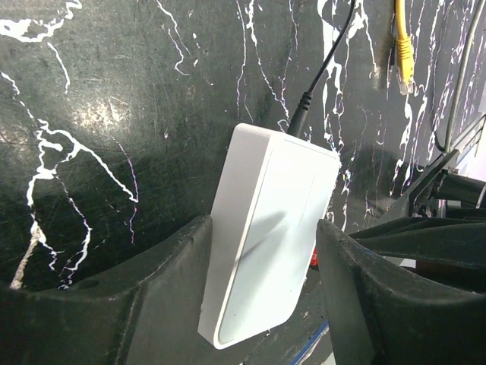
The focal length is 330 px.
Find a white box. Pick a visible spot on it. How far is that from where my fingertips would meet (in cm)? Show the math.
Where the fingertips would meet: at (262, 224), depth ≈ 14.9 cm
White box: at (279, 171), depth ≈ 14.2 cm
Ahead = object depth - fingertip depth = 14.2 - 14.9 = -0.7 cm
Right of the fingertips ≈ 0.7 cm
Down from the fingertips ≈ -2.4 cm
Straight-line distance = sqrt(ahead^2 + right^2 + down^2) = sqrt((-0.7)^2 + 0.7^2 + (-2.4)^2) = 2.6 cm
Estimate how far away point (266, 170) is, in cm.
13.6
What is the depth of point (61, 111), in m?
0.094
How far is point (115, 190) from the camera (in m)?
0.114
